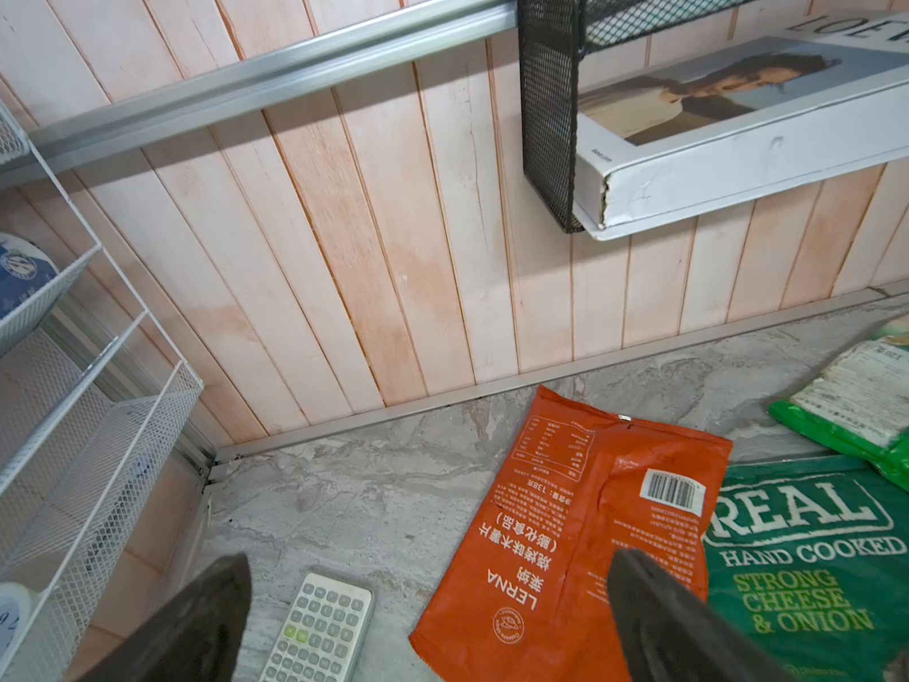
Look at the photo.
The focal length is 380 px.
Would it be wrong to say the gripper is to the left of the calculator in the wrist camera image?
a. no b. yes
b
Scanning the photo from its left edge to its right, does the centre come before or after the calculator?
a. after b. before
a
